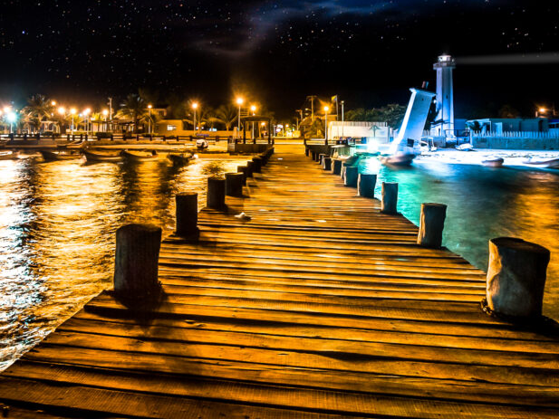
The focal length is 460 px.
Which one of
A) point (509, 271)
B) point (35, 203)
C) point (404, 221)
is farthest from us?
point (35, 203)

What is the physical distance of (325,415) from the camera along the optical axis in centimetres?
272

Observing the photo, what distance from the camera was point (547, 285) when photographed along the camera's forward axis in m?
9.10

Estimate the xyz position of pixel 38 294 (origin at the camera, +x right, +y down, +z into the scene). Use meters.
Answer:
(-3.96, 1.40, 7.52)

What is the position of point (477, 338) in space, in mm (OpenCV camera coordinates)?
(1625, 1062, 3845)

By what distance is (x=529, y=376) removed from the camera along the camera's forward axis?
10.7 feet

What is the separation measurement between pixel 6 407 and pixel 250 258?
3951mm

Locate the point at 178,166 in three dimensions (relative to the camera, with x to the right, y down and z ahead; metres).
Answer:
(-6.93, -2.94, 31.66)

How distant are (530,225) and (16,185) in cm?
2212

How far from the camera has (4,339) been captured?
5.91m

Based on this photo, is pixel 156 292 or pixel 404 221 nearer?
pixel 156 292

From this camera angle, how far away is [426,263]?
6.33m

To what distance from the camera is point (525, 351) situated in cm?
363

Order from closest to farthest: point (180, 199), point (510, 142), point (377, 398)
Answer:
1. point (377, 398)
2. point (180, 199)
3. point (510, 142)

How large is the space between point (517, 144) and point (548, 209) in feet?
122

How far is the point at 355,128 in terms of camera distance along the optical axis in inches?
2244

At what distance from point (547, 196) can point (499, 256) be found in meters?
20.7

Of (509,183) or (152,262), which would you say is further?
(509,183)

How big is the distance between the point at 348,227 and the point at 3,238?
8.71 meters

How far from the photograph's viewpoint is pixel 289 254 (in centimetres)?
672

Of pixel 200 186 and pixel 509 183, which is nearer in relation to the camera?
pixel 200 186

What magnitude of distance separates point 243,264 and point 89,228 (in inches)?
327

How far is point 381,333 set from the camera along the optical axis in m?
3.94
